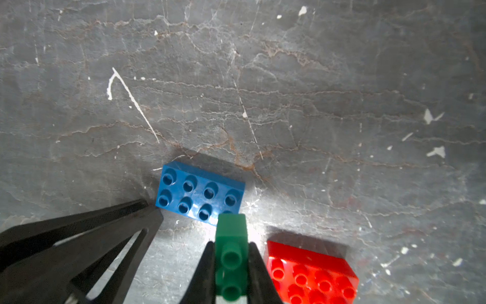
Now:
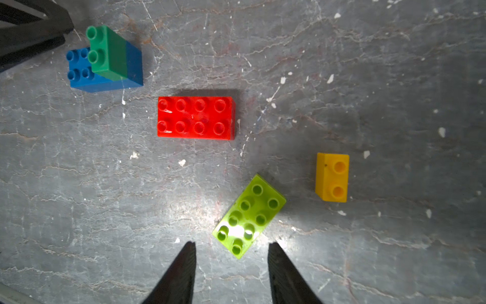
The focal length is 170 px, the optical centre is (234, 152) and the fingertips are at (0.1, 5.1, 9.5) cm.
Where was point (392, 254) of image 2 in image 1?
out of view
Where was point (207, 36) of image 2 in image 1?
[326, 183]
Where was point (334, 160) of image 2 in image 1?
out of view
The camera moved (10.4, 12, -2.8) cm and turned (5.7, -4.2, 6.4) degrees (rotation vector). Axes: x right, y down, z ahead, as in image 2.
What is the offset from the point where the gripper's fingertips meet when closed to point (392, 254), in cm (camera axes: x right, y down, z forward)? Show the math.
Match in image 1: out of view, so can't triangulate
Depth by eye ≈ 12.9 cm
Right of the camera ≈ 12.0 cm
Down from the camera ≈ 7.2 cm
Offset = (right, down, depth) - fingertips = (12.0, 7.2, 12.9) - (0.1, 5.1, 9.5) = (11.9, 2.1, 3.4) cm
Would closing now pinch that exact spot? no
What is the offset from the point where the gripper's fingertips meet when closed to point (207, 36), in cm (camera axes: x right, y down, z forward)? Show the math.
Match in image 1: (326, 183)
Lens distortion: small
With the camera's turn undone = (326, 183) rotated by (-5.7, 4.2, -6.4) degrees = (349, 191)
Parallax in y = 191 - 36 = 155 px
Pixels from centre = 191 - 152 = 39 px
Depth = (focal length * move down - pixels from centre * move ahead) / parallax = (170 * 12 - 39 * (-2.8)) / 155 = (2040 - (-109.2)) / 155 = 2149.2 / 155 = 13.9 cm
Right of the camera ≈ -2.2 cm
Down from the camera ≈ -8.8 cm
Offset = (right, down, depth) - fingertips = (-2.2, -8.8, 13.9) - (0.1, 5.1, 9.5) = (-2.3, -13.9, 4.4) cm
Would closing now pinch that exact spot? no
